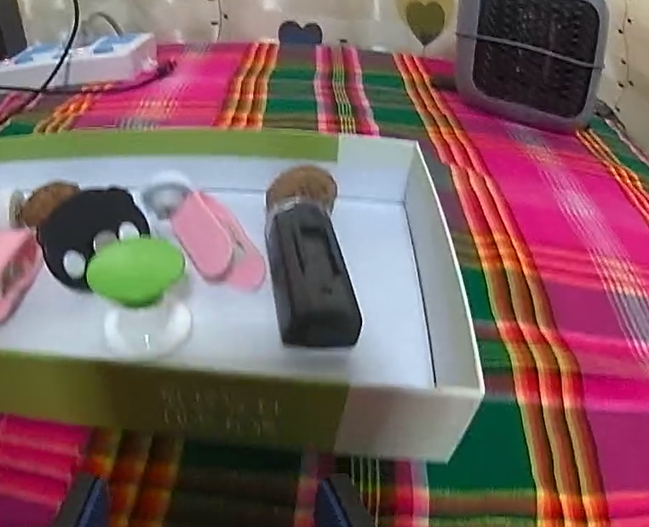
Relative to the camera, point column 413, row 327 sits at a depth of 20 cm.
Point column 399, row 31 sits 54 cm from the camera.
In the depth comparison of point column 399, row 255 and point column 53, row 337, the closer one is point column 53, row 337.
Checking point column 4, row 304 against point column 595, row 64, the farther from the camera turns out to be point column 595, row 64.
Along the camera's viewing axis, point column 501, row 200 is 28 cm out.
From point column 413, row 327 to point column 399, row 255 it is 4 cm.
